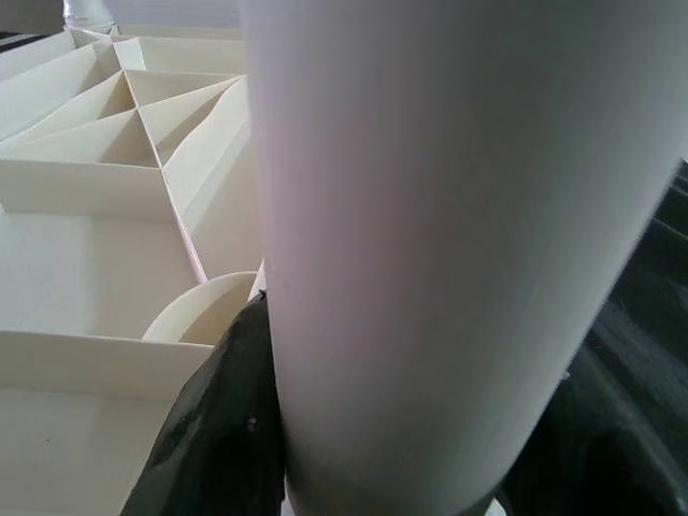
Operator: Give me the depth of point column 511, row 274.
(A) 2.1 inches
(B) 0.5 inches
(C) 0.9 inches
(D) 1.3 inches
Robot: A
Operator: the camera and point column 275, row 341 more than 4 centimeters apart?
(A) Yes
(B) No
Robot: A
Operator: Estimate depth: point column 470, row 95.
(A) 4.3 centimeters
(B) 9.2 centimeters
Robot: A
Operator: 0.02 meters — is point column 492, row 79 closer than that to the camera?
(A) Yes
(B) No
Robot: B
